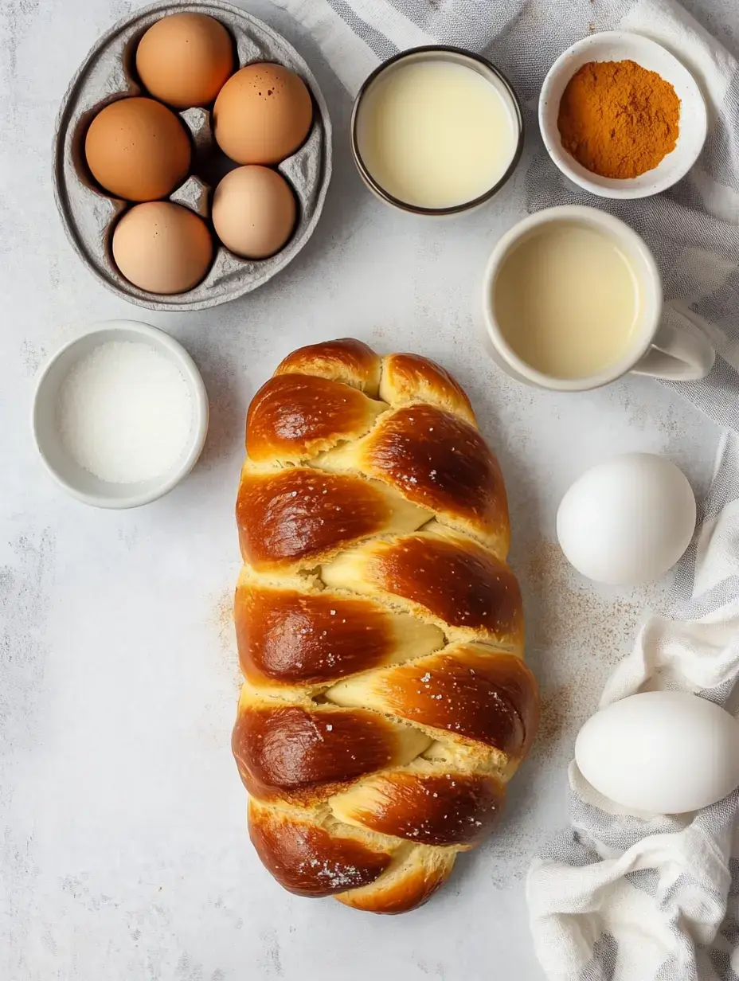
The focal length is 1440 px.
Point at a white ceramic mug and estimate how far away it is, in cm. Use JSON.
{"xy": [649, 329], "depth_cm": 57.6}
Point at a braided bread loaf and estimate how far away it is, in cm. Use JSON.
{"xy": [374, 626], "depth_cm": 56.5}
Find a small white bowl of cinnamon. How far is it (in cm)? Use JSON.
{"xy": [621, 115], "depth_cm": 59.5}
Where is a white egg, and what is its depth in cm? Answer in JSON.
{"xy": [627, 519], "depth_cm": 58.3}
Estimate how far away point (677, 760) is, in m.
0.57
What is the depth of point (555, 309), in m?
0.59
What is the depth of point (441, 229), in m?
0.64
